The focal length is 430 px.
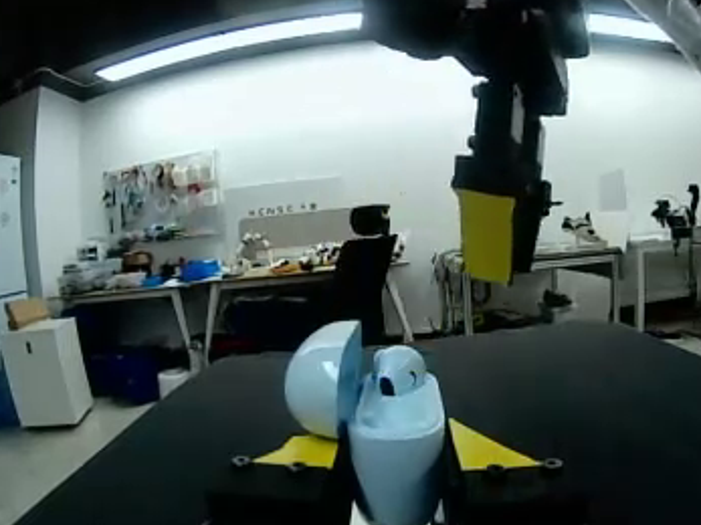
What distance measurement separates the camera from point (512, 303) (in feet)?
9.87

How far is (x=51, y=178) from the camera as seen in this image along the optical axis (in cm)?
297.6

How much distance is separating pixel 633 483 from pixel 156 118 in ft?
12.62

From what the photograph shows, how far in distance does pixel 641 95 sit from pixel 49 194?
509.7cm

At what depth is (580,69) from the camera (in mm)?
2884

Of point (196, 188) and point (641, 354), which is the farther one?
point (196, 188)

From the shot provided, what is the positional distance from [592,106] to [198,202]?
127.76 inches

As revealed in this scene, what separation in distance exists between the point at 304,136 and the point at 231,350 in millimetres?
1646

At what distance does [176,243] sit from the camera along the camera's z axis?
127.20 inches

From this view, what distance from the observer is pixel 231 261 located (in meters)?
3.18

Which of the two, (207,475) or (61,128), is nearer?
(207,475)

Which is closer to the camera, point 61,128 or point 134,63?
point 134,63

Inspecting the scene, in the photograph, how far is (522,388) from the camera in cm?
43.5

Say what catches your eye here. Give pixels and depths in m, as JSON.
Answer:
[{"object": "case", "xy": [392, 433], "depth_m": 0.088}]

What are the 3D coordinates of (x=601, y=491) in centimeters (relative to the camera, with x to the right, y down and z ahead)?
(16.7, 16.0, 22.5)

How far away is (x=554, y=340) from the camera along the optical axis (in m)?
0.59

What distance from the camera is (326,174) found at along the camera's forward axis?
3.12 meters

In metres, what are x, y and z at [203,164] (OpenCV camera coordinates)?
(-1.185, -0.769, 3.196)
